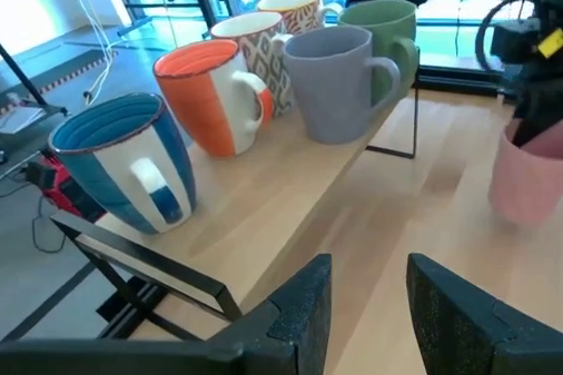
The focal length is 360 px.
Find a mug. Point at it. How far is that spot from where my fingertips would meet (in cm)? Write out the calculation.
Where the fingertips would meet: pixel (368, 267), depth ≈ 11.0 cm
Mug: pixel (117, 145), depth ≈ 25.5 cm
Ahead = object depth - fingertip depth = 25.5 - 11.0 = 14.5 cm
Right of the fingertips ≈ -16.5 cm
Down from the fingertips ≈ -6.1 cm
Total distance = √(ahead² + right² + down²) = √(14.5² + (-16.5)² + (-6.1)²) = 22.8 cm
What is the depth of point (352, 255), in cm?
47.0
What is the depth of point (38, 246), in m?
1.921
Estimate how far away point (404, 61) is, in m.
0.419
